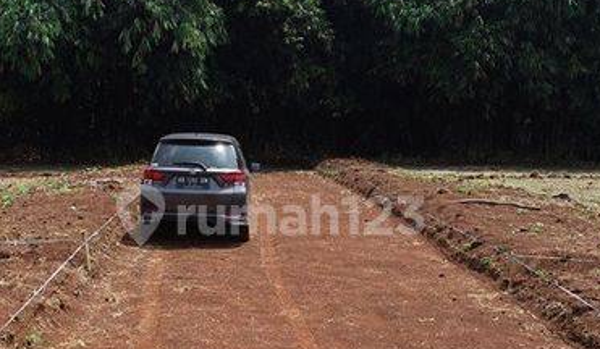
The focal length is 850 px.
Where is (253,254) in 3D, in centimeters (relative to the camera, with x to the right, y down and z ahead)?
(-61, 105, 1110)

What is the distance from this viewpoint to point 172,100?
2376 centimetres

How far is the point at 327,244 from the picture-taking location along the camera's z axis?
11925 millimetres

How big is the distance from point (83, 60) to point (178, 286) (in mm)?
14906

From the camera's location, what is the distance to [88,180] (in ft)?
59.0

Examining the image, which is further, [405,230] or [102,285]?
[405,230]

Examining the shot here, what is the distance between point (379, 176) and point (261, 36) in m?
7.96

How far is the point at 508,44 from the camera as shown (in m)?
25.1

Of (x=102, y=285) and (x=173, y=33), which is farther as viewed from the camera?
(x=173, y=33)

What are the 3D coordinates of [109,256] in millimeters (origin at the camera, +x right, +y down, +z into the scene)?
(-2398, 1026, 10620)

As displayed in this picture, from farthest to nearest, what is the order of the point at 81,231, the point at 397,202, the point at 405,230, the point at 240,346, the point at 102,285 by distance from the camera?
the point at 397,202
the point at 405,230
the point at 81,231
the point at 102,285
the point at 240,346

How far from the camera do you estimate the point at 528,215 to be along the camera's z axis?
1362 centimetres

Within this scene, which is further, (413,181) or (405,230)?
(413,181)

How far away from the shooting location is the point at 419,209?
14.6 m

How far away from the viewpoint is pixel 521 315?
8.37 metres

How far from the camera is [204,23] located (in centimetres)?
2357

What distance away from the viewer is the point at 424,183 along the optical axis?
1818cm

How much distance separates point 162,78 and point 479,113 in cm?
1045

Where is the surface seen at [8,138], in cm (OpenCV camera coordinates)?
(-860, -107, 2503)

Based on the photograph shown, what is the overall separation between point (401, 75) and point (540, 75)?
399 centimetres

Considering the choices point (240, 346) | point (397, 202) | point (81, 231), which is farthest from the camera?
point (397, 202)

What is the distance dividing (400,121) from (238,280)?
19.4 m

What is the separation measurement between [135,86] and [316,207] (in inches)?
380
